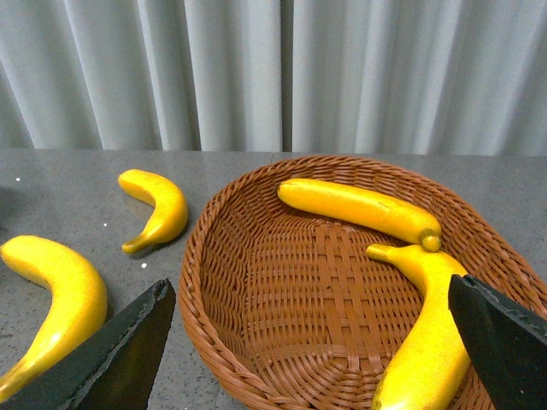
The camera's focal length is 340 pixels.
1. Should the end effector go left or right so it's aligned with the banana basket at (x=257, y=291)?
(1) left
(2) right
1
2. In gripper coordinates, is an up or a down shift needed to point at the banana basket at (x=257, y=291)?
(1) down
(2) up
1
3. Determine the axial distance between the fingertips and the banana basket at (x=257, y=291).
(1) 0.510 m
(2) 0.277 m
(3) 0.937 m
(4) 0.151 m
4
